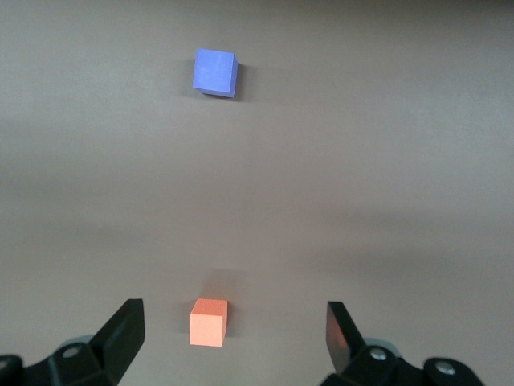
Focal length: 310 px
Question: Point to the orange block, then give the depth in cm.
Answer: [210, 321], 57 cm

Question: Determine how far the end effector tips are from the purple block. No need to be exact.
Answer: 42 cm

